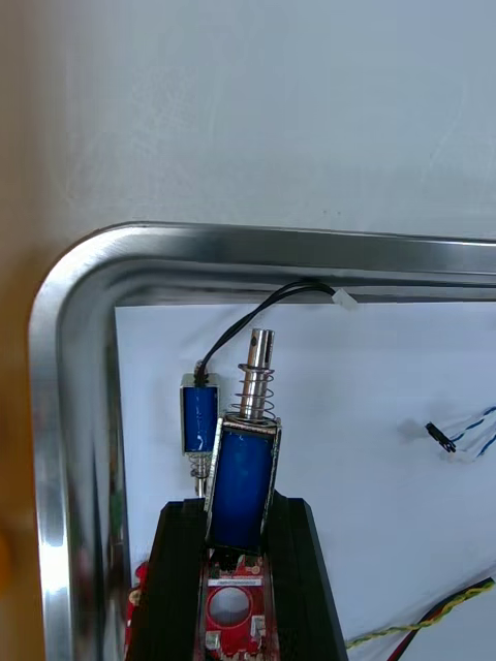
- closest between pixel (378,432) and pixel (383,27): pixel (383,27)
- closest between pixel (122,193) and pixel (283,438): pixel (122,193)
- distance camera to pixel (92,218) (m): 0.153
